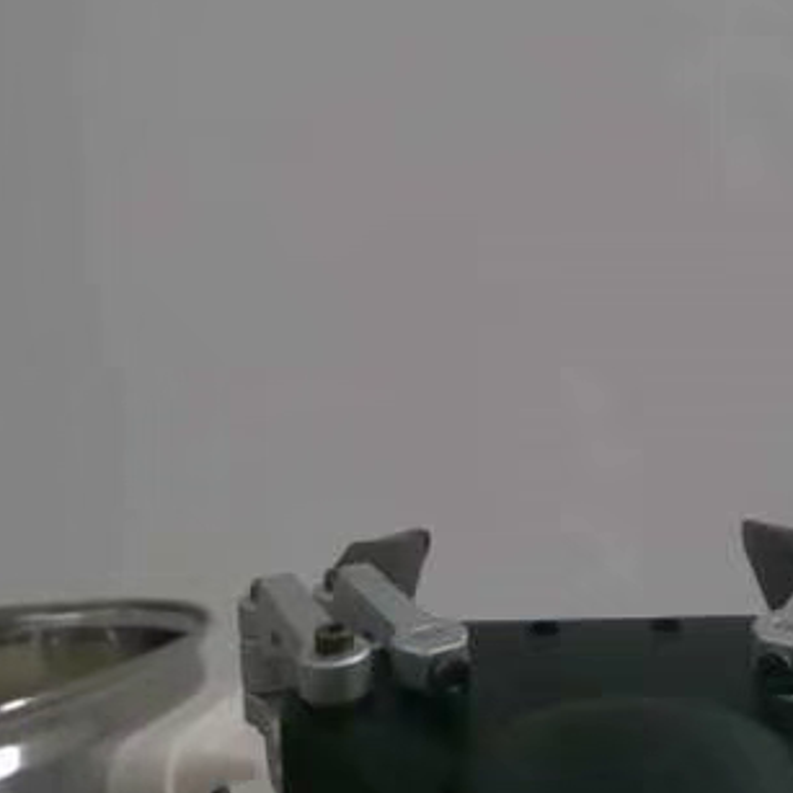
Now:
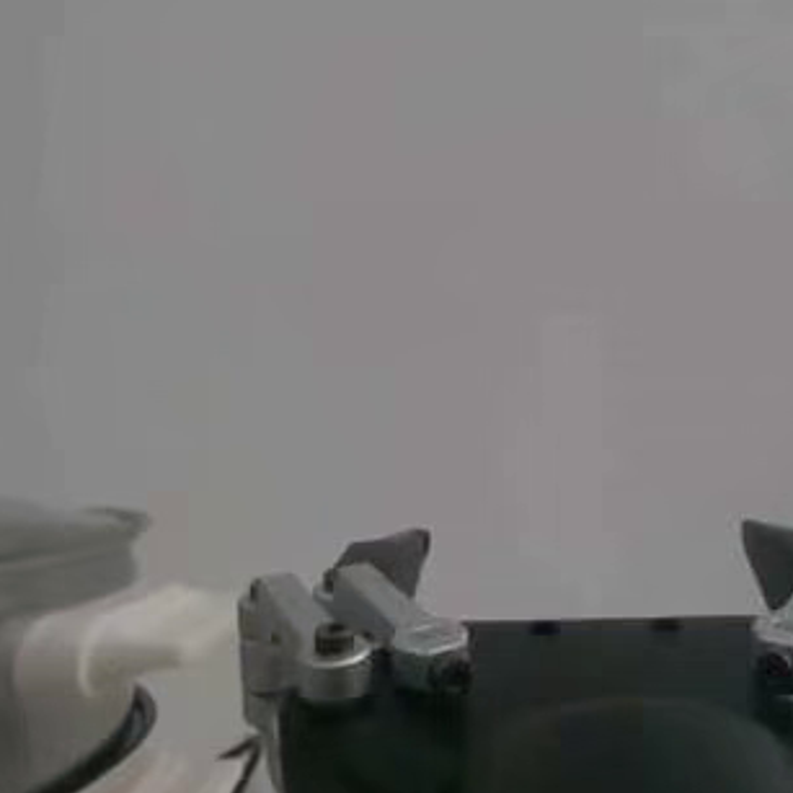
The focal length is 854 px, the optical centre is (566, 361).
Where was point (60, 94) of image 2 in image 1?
[86, 171]
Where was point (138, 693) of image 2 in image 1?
[216, 790]
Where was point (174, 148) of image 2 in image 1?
[198, 216]
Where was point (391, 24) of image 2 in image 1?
[401, 79]
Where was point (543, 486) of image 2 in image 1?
[579, 525]
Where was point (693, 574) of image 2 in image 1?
[732, 602]
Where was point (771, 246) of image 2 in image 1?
[789, 271]
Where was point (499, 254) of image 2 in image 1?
[522, 298]
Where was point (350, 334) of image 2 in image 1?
[380, 387]
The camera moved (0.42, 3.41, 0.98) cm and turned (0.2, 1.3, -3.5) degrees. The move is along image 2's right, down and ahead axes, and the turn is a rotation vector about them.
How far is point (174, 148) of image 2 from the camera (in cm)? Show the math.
Same point in image 1: (198, 216)
Lens distortion: small
Without the rotation = (198, 216) rotated by (-0.2, -1.3, 3.5) degrees = (185, 195)
Parallax in y = 195 - 148 = 47 px
Pixels from centre = 195 - 361 = -166 px
Depth = (focal length × move down - pixels from centre × move ahead) / parallax = (854 × 3.41 - (-166) × 0.98) / 47 = (2912.14 - (-162.68)) / 47 = 3074.82 / 47 = 65.4 cm
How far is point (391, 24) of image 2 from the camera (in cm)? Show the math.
Same point in image 1: (401, 79)
Lens distortion: small
Without the rotation = (401, 79) rotated by (-0.2, -1.3, 3.5) degrees = (399, 71)
Parallax in y = 71 - 24 = 47 px
Pixels from centre = 71 - 361 = -290 px
Depth = (focal length × move down - pixels from centre × move ahead) / parallax = (854 × 3.41 - (-290) × 0.98) / 47 = (2912.14 - (-284.2)) / 47 = 3196.34 / 47 = 68.0 cm
